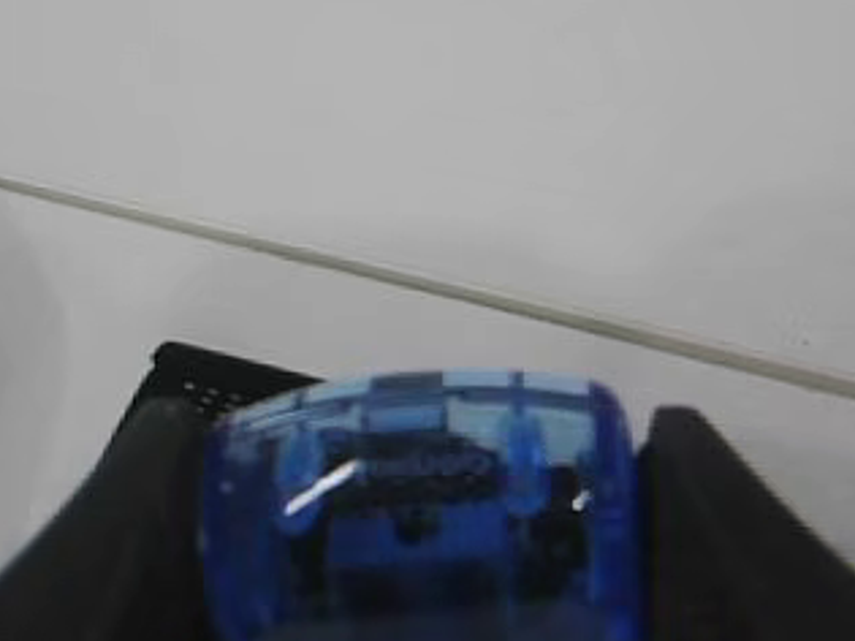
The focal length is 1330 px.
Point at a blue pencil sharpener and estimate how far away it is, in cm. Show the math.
Location: (422, 582)
Opposite edges: (212, 620), (645, 592)
Apparent size = √((645 - 212)² + (620 - 592)²) = 434 px
Real size ≈ 3.5 cm
Distance from the camera = focal length · real size / apparent size = 1330 · 3.5 / 434 = 10.7 cm
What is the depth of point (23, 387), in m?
0.29
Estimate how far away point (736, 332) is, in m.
0.28
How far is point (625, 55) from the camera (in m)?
0.34
